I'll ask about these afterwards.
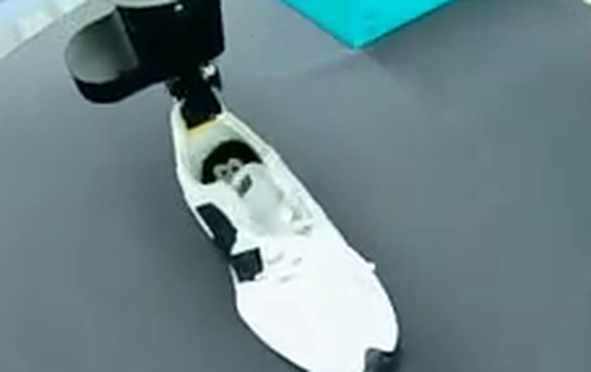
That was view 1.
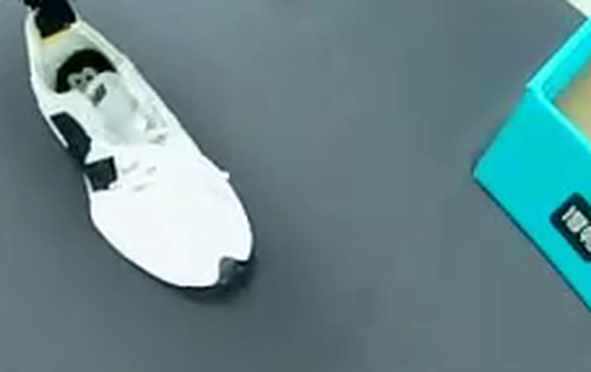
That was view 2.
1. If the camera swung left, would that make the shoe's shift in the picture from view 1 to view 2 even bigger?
no
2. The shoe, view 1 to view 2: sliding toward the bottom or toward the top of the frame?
toward the top
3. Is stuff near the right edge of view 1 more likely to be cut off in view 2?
no
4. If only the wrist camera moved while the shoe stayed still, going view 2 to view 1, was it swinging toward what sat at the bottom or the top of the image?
the top
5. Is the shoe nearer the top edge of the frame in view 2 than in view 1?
yes
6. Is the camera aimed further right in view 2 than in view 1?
yes
